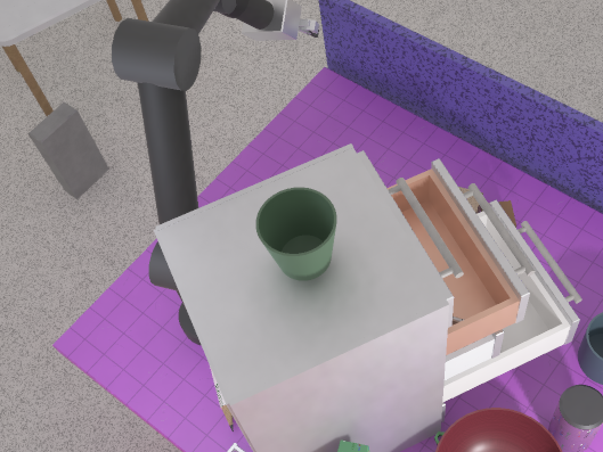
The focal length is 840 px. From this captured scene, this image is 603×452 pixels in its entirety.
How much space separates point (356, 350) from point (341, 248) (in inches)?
4.94

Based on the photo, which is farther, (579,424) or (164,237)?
(579,424)

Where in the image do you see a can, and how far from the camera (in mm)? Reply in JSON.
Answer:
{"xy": [578, 418], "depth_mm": 1134}

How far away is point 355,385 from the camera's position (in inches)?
38.34

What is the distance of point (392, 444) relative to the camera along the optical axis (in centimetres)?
121.8

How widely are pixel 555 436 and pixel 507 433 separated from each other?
6.9 cm

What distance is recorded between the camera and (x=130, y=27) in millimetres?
1025

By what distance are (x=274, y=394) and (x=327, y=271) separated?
0.495 feet

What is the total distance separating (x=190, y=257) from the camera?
977mm

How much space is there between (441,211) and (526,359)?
0.26 metres

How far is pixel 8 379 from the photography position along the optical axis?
2.31 meters

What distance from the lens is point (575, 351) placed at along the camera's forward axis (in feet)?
4.31

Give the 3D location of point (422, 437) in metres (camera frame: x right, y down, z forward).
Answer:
(0.183, 0.322, 1.254)

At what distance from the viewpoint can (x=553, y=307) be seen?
1190mm

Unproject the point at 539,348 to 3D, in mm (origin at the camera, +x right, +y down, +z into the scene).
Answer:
(345, 178, 1195)

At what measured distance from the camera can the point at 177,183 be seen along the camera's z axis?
3.729 ft
